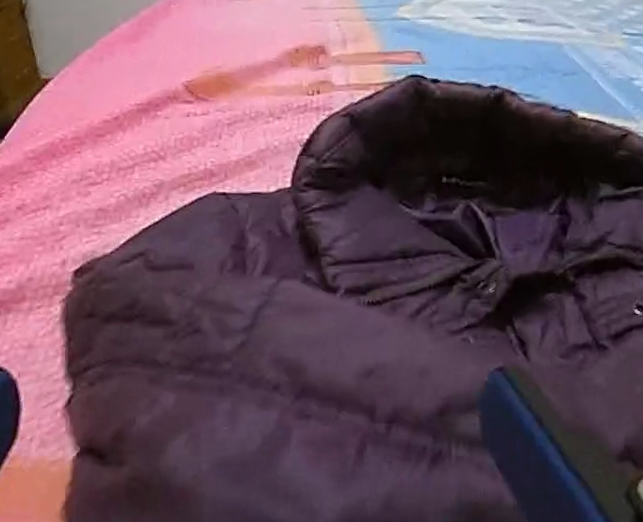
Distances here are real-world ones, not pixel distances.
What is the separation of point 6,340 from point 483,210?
0.937ft

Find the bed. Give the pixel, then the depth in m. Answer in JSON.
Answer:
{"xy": [72, 246], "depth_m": 0.343}

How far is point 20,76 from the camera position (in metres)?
1.826

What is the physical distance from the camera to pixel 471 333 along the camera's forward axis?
0.916 feet

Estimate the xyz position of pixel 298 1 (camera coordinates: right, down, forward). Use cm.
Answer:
(-3.1, -43.6, 90.6)

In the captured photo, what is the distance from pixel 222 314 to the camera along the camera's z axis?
23.2 centimetres

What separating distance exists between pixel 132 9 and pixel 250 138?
1.775m

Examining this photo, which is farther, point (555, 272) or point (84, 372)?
point (555, 272)

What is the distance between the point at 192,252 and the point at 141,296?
5.7 centimetres

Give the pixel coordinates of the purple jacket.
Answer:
[450,415]

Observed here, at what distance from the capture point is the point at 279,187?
0.412 meters

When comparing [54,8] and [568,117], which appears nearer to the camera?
[568,117]

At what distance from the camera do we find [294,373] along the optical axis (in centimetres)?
21.0

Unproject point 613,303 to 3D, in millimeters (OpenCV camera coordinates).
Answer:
(157, 25, 282)

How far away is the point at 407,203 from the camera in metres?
0.344

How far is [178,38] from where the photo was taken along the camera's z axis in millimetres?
745

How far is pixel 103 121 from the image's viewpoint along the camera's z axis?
0.474 m

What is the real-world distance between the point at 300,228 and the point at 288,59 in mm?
379

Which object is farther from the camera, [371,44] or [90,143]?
[371,44]
